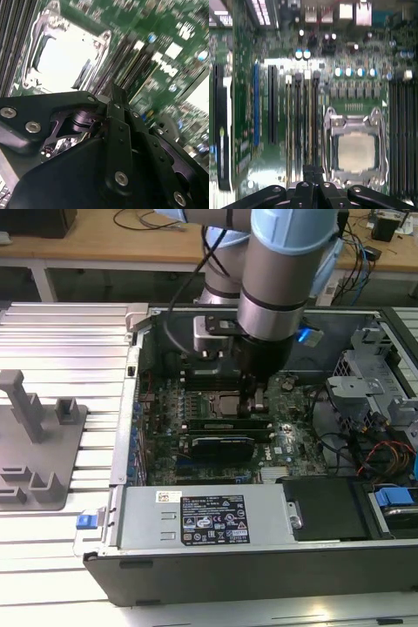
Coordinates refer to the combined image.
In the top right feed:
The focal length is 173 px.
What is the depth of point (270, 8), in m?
0.158
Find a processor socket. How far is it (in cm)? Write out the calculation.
Pixel: (354, 150)
Edges: (328, 150), (386, 147)
Size in pixels = √((386 - 328)² + (150 - 147)²) = 58 px
Real size ≈ 6.9 cm
Depth = focal length × real size / size in pixels = 173 × 6.9 / 58 = 20.6 cm
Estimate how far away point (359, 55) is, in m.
0.207
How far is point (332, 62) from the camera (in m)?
0.205
